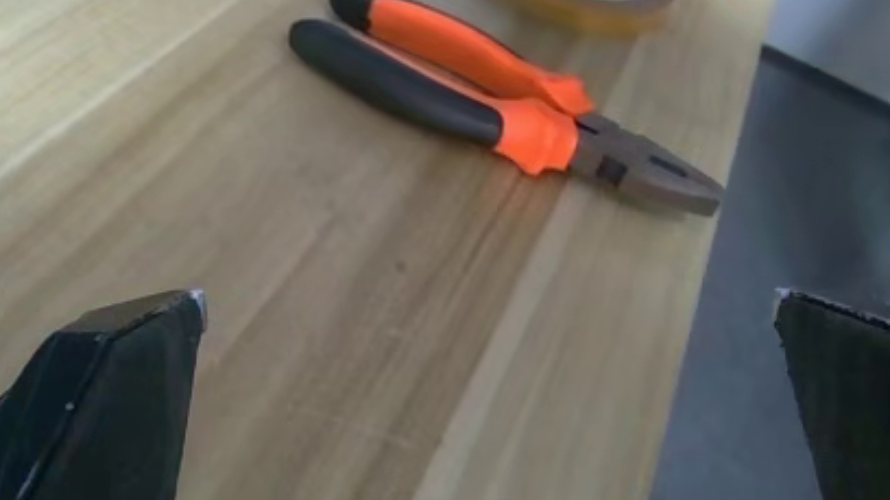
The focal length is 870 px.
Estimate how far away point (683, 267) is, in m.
0.305
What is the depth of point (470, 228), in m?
0.289
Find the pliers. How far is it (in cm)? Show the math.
Location: (489, 99)
Edges: (321, 20), (720, 197)
Size in pixels = √((720 − 321)² + (197 − 20)²) = 436 px
Real size ≈ 16.2 cm
Depth = focal length × real size ÷ size in pixels = 870 × 16.2 ÷ 436 = 32.3 cm
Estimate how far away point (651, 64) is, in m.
0.393
